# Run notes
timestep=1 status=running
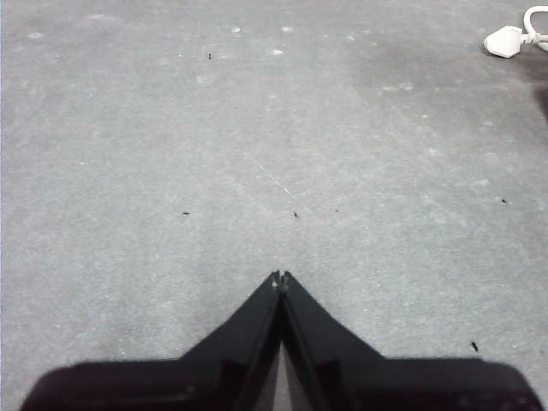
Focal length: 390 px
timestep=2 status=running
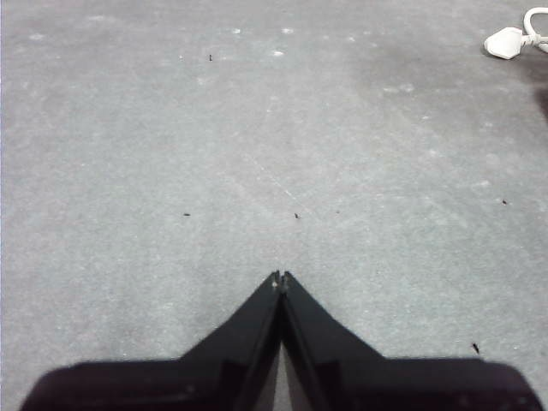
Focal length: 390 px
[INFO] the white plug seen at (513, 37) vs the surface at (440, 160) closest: the surface at (440, 160)
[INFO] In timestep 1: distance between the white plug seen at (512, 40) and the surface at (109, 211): 46 centimeters
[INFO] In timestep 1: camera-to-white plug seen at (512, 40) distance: 44 centimeters
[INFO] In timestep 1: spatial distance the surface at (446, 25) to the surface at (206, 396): 58 centimeters
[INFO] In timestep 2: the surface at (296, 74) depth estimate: 41 centimeters
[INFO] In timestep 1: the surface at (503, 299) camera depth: 21 centimeters
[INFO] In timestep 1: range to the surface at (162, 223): 25 centimeters
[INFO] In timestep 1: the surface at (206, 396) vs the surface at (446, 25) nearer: the surface at (206, 396)
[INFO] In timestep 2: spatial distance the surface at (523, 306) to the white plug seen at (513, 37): 36 centimeters
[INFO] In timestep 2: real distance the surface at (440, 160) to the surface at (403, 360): 28 centimeters
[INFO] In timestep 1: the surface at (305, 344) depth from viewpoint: 8 centimeters
